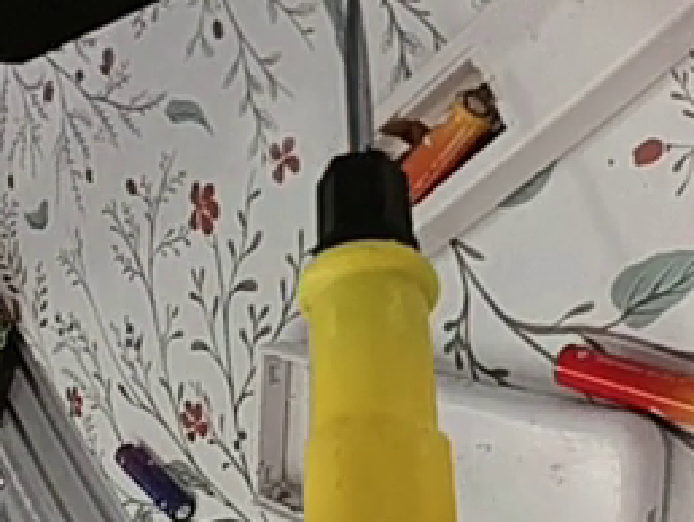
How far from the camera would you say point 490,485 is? around 21.3 centimetres
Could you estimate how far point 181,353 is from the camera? around 33.4 centimetres
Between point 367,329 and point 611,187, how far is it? around 12.0 centimetres
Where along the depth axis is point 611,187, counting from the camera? around 20.9 centimetres
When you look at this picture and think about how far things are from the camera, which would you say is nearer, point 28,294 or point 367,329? point 367,329
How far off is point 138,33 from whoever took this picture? around 36.0 centimetres
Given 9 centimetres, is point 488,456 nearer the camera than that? no
